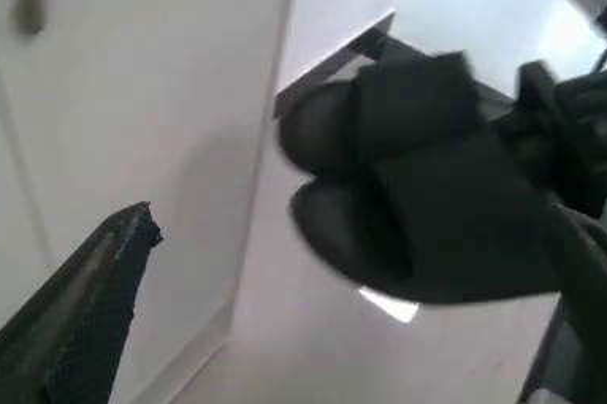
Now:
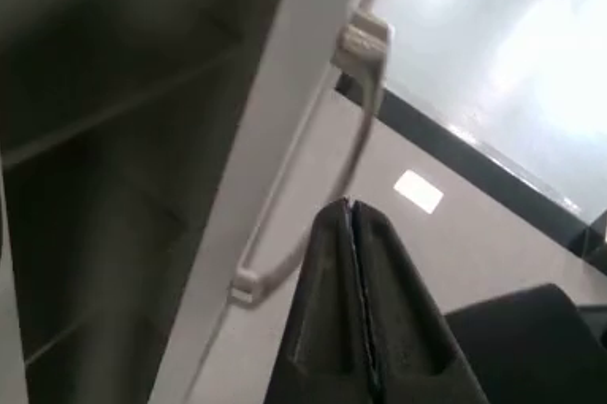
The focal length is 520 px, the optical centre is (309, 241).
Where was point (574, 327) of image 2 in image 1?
[467, 131]
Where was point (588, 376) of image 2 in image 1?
[475, 164]
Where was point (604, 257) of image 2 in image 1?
out of view
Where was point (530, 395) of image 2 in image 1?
[426, 183]
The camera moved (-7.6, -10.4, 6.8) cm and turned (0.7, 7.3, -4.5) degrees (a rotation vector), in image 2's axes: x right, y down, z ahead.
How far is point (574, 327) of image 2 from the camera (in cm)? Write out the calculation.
In image 1: (467, 131)
Lens distortion: small
Corrected for the turn = (467, 131) rotated by (-0.7, -7.3, 4.5) degrees = (404, 151)
Parallax in y = 151 − 327 = -176 px
Pixels from centre = 151 − 241 = -90 px
Depth = (focal length × move down − pixels from centre × move ahead) / parallax = (520 × (-10.4) − (-90) × 6.8) / (-176) = (-5408 − (-612)) / (-176) = -4796 / (-176) = 27.2 cm
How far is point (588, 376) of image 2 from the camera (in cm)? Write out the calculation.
In image 1: (475, 164)
Lens distortion: small
Corrected for the turn = (475, 164) rotated by (-0.7, -7.3, 4.5) degrees = (409, 183)
Parallax in y = 183 − 376 = -193 px
Pixels from centre = 183 − 241 = -58 px
Depth = (focal length × move down − pixels from centre × move ahead) / parallax = (520 × (-10.4) − (-58) × 6.8) / (-193) = (-5408 − (-394.4)) / (-193) = -5013.6 / (-193) = 26.0 cm
